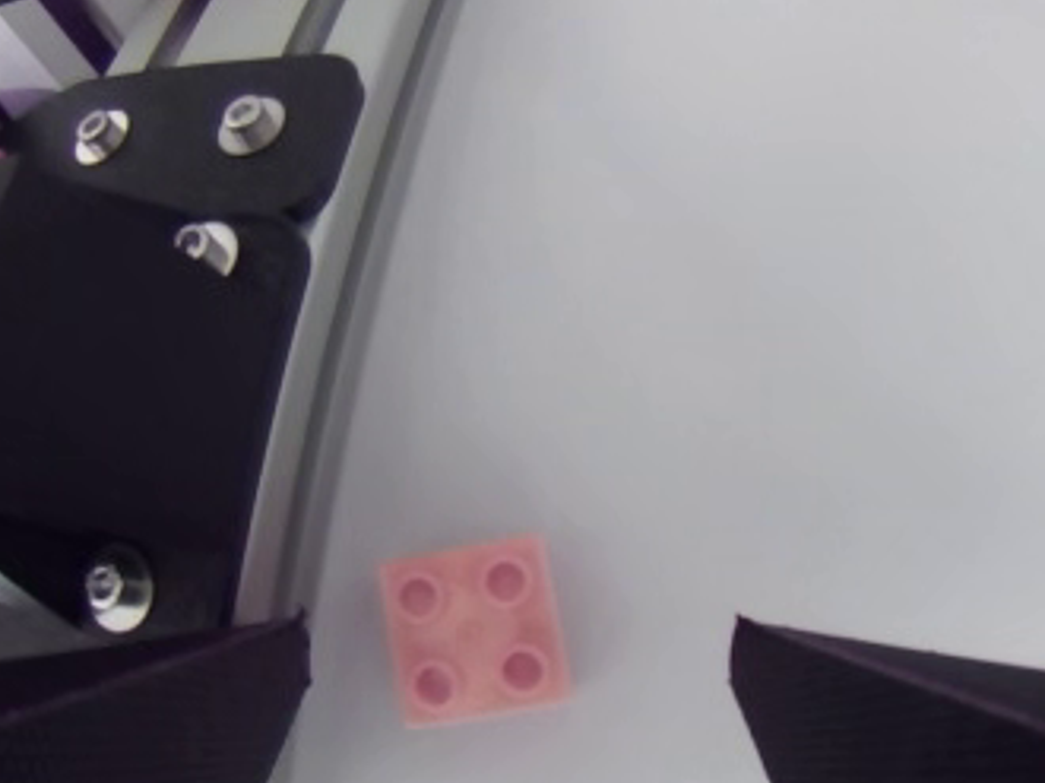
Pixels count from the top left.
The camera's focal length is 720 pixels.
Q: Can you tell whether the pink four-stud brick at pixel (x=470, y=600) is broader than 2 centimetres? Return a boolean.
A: true
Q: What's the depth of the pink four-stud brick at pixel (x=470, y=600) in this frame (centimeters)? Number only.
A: 13.0
